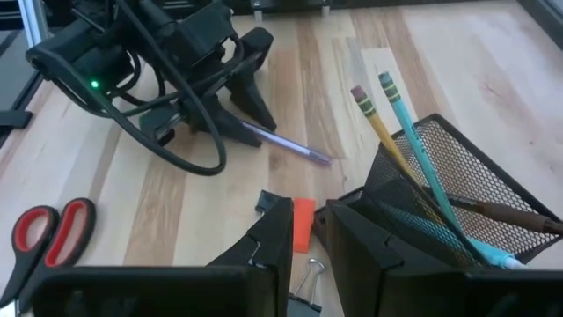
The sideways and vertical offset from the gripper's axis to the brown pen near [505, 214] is 13.0 centimetres right and 3.9 centimetres down.
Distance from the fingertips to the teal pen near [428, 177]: 12.1 centimetres.
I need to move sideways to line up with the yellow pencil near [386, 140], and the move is 5.9 centimetres right.
